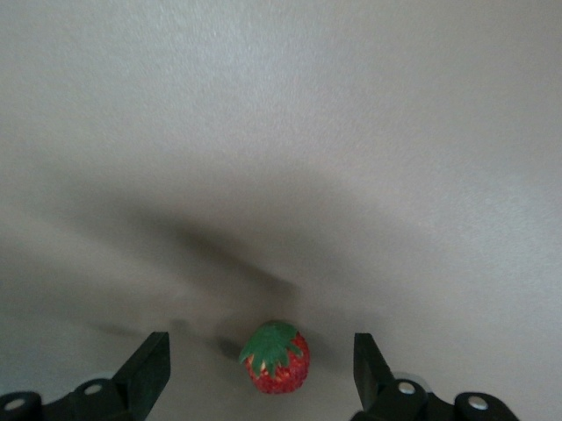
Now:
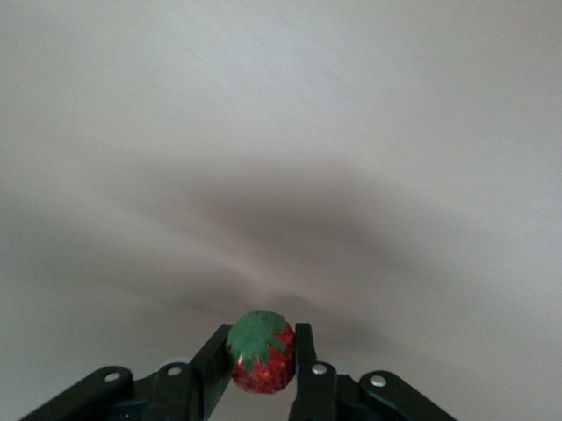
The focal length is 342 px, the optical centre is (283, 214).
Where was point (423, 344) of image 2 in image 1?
[338, 293]
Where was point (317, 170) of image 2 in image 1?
[222, 70]
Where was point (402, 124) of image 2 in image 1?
[325, 24]
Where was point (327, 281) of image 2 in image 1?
[230, 211]
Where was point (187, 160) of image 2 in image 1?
[52, 35]
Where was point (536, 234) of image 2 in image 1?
[462, 173]
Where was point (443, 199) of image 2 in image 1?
[367, 122]
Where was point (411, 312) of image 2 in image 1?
[326, 255]
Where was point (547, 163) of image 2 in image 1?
[476, 92]
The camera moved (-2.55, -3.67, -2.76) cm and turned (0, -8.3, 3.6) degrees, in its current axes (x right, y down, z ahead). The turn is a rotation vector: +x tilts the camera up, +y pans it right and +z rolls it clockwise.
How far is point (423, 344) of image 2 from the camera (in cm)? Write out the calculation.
Same point in image 1: (338, 293)
Lens distortion: small
Corrected for the turn = (338, 293) rotated by (0, 8.3, -3.6) degrees = (396, 291)
Disparity in y = 291 - 344 = -53 px
Pixels from centre = 291 - 214 = 77 px
Depth = (focal length * move down - pixels from centre * move ahead) / disparity = (342 * (-3.67) - 77 * (-2.76)) / (-53) = (-1255.14 - (-212.52)) / (-53) = -1042.62 / (-53) = 19.7 cm
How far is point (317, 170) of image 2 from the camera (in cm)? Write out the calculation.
Same point in image 1: (222, 70)
Lens distortion: small
Corrected for the turn = (222, 70) rotated by (0, 8.3, -3.6) degrees = (263, 75)
Disparity in y = 75 - 170 = -95 px
Pixels from centre = 75 - 214 = -139 px
Depth = (focal length * move down - pixels from centre * move ahead) / disparity = (342 * (-3.67) - (-139) * (-2.76)) / (-95) = (-1255.14 - 383.64) / (-95) = -1638.78 / (-95) = 17.3 cm
